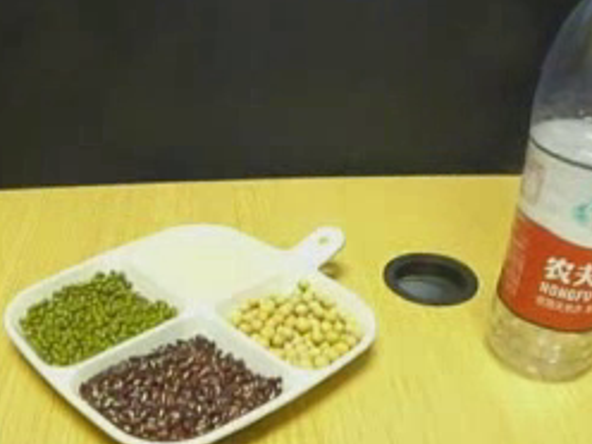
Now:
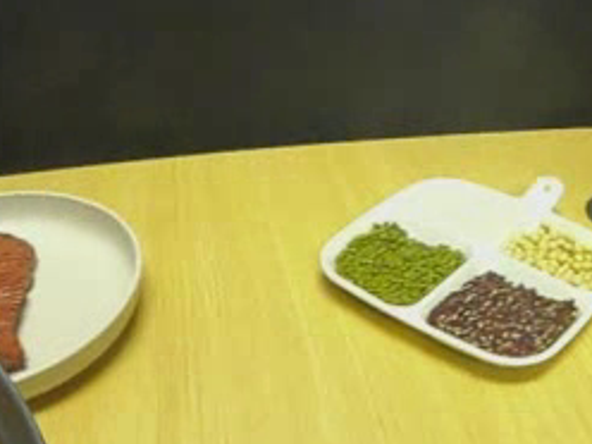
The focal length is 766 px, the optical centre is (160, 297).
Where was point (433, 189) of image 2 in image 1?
[187, 237]
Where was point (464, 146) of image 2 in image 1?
[271, 191]
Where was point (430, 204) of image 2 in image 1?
[175, 253]
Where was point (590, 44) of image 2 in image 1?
[451, 77]
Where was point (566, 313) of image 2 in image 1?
[263, 394]
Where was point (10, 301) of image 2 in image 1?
out of view
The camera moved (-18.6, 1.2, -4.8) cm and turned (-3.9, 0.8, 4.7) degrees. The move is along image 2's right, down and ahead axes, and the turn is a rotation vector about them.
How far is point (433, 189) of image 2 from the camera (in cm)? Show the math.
Match in image 1: (187, 237)
Lens distortion: too large to triangulate
Depth ≈ 51.1 cm
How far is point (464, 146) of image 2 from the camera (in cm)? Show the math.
Match in image 1: (271, 191)
Lens distortion: too large to triangulate
Depth ≈ 60.4 cm
